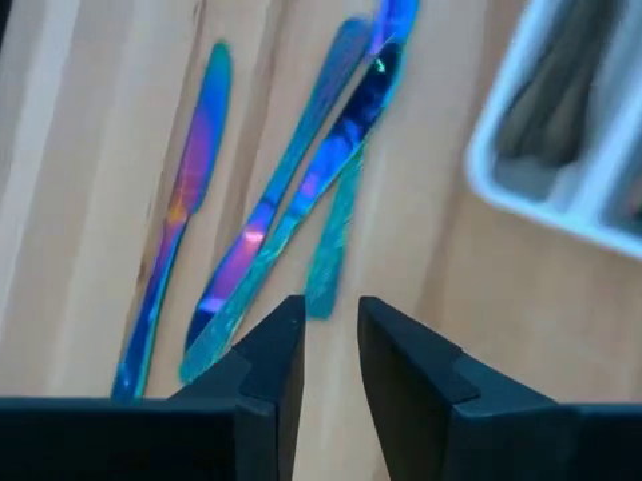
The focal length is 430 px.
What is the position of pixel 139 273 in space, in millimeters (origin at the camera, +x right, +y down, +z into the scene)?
(-108, 20, 249)

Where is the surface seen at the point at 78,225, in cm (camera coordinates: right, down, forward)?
(-15.1, -1.0, 25.6)

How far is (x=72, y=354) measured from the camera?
247mm

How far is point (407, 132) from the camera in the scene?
0.246 metres

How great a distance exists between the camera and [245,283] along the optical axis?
0.800 feet

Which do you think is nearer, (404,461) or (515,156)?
(404,461)

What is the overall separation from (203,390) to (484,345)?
7.85 inches

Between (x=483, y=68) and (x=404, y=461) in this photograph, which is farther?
(x=483, y=68)

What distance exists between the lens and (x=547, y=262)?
23.1 cm

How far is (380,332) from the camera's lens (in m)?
0.087

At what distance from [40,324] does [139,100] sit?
152mm

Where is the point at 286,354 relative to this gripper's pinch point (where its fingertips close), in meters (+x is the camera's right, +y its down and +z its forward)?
(-0.006, -0.001, -0.036)

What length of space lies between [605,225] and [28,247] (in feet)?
1.059

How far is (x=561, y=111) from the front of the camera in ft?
0.757

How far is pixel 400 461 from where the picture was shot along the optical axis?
0.230ft

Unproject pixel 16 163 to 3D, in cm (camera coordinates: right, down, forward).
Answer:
(-19.8, -5.0, 26.3)

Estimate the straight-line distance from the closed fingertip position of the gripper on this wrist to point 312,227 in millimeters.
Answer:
138

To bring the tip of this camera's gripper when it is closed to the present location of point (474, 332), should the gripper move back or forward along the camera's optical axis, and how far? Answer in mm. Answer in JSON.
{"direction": "forward", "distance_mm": 121}

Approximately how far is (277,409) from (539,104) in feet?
0.746

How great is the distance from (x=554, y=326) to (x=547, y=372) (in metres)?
0.023

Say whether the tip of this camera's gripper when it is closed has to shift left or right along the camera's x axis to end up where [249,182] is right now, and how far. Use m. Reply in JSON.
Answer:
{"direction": "left", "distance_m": 0.042}

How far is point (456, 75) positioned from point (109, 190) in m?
0.214

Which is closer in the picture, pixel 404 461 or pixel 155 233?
pixel 404 461

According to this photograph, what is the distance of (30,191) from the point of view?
261 mm

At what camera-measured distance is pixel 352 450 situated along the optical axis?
0.750 ft
